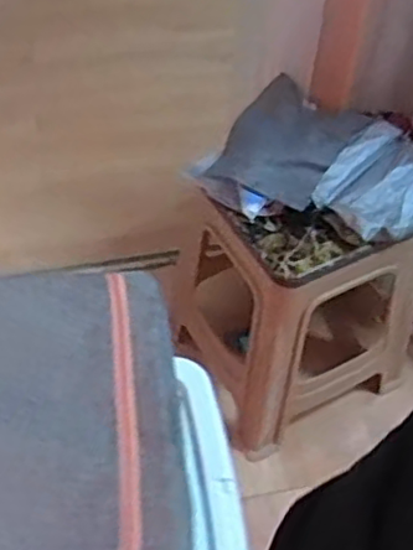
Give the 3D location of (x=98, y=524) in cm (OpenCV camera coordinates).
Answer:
(-9.4, 21.8, 67.2)

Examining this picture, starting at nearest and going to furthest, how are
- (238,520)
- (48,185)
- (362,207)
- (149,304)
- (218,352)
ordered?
(149,304) → (238,520) → (362,207) → (218,352) → (48,185)

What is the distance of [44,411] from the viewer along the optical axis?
73.9 cm

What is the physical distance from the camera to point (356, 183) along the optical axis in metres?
1.212

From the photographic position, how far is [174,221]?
1.832 m

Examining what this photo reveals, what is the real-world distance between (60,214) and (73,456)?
1310 millimetres

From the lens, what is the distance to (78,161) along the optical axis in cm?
207.7

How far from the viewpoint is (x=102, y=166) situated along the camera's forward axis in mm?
2088

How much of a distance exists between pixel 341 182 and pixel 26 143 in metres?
1.123

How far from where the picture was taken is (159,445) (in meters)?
0.701

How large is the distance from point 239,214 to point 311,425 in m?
0.505

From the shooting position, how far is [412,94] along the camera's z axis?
4.571 ft

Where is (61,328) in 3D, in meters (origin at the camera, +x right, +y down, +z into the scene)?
(-0.148, 0.055, 0.784)

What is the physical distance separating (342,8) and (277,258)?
1.636ft

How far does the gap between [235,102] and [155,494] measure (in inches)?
60.12

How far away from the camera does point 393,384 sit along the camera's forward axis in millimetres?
1532

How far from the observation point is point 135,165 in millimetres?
2070

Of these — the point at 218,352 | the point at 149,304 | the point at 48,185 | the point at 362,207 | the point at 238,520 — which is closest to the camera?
the point at 149,304

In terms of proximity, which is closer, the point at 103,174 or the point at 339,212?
the point at 339,212

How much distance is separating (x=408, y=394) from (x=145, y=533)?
3.341 ft

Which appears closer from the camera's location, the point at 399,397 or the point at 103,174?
the point at 399,397

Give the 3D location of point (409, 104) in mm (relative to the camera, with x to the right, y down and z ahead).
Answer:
(369, -309, 1423)

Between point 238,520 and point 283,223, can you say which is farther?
point 283,223
